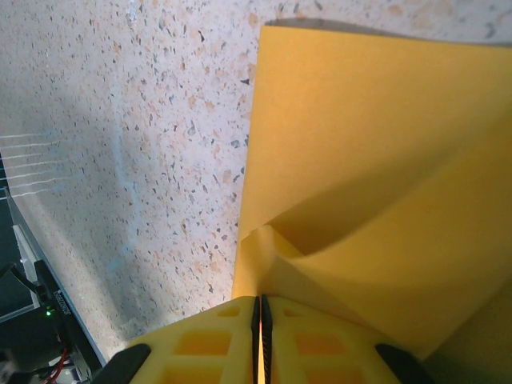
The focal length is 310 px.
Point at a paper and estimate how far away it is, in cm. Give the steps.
Pixel: (376, 216)
Opposite edges: (368, 325), (395, 39)
Apparent span = √((395 - 368)² + (325 - 39)²) = 287 px
True span ≈ 5.7 cm
Distance from the camera = focal length · true span / apparent span = 310 · 5.7 / 287 = 6.2 cm
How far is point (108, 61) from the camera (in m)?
0.134
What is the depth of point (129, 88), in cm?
12.6
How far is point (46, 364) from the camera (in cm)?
33.7
